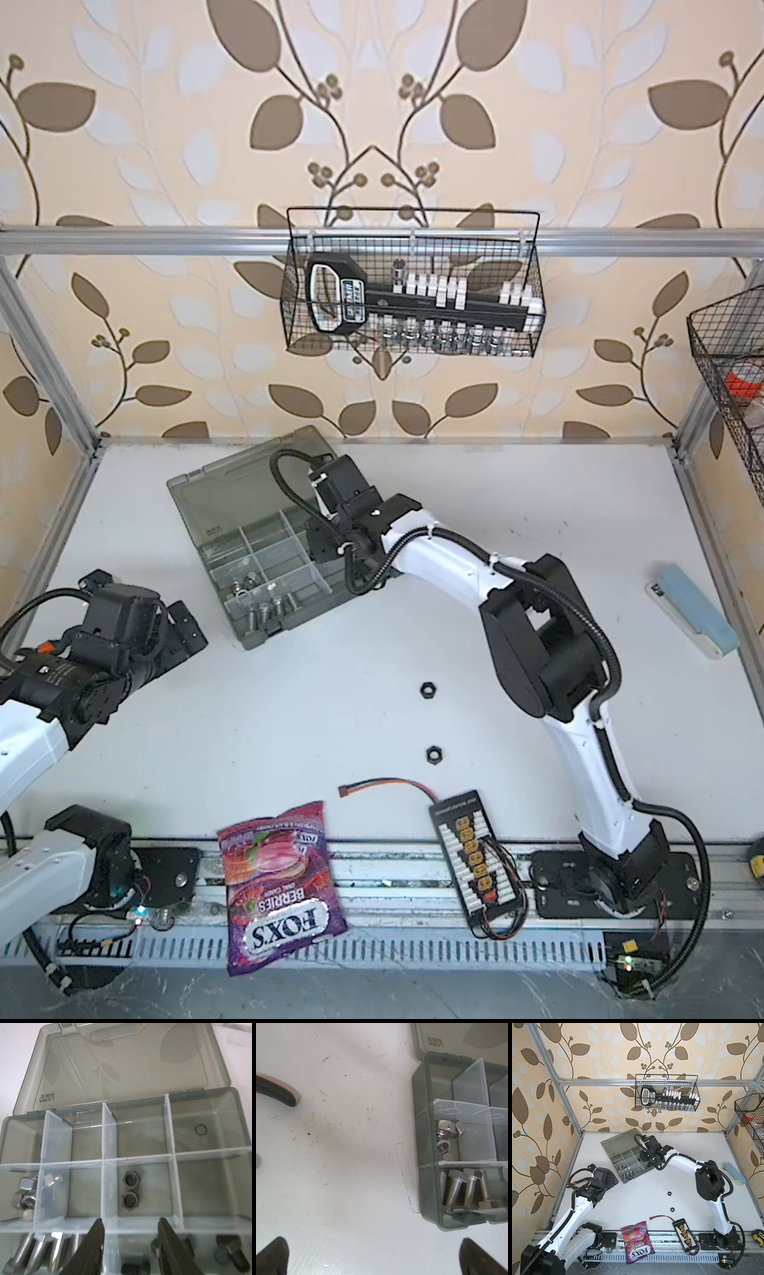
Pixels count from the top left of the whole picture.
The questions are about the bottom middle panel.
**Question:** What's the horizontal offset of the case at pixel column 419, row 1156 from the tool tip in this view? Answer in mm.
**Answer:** 59 to the right

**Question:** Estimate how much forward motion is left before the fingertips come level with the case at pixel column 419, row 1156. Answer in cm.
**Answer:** 13.8

